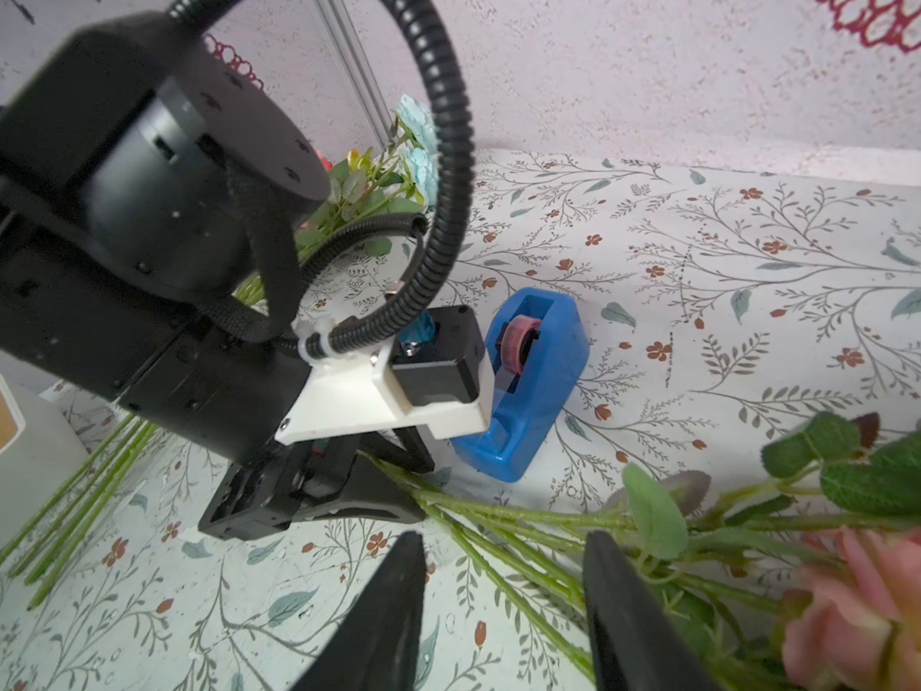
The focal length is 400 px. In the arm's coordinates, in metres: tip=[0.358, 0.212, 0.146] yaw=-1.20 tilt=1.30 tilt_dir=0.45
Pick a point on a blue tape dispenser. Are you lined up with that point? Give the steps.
Blue tape dispenser: at (534, 339)
Spot straight below the gripper: (584, 667)
Gap right in the picture ≈ -0.004 m
Gap up in the picture ≈ 0.153 m
Picture right, in the arm's axes = (cos(yaw), sin(yaw)) = (cos(-1.20), sin(-1.20)) = (0.362, -0.932)
Picture up, in the arm's axes = (-sin(yaw), cos(yaw)) = (0.932, 0.362)
Move = gap right · picture right + gap up · picture up = -0.004 · (0.362, -0.932) + 0.153 · (0.932, 0.362) = (0.141, 0.059) m
Goal = tip + move = (0.358, 0.212) + (0.141, 0.059) = (0.499, 0.271) m
Distance to move = √(0.141² + 0.059²) = 0.153 m
Lined up (within 0.02 m)? 0.153 ≥ 0.02, so no
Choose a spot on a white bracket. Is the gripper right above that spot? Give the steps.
White bracket: at (350, 400)
Spot straight below the gripper: (584, 667)
Gap right in the picture ≈ -0.071 m
Gap up in the picture ≈ 0.066 m
Picture right, in the arm's axes = (cos(yaw), sin(yaw)) = (cos(-1.20), sin(-1.20)) = (0.362, -0.932)
Picture up, in the arm's axes = (-sin(yaw), cos(yaw)) = (0.932, 0.362)
Move = gap right · picture right + gap up · picture up = -0.071 · (0.362, -0.932) + 0.066 · (0.932, 0.362) = (0.036, 0.090) m
Goal = tip + move = (0.358, 0.212) + (0.036, 0.090) = (0.394, 0.302) m
Distance to move = √(0.036² + 0.090²) = 0.097 m
Lined up (within 0.02 m)? 0.097 ≥ 0.02, so no
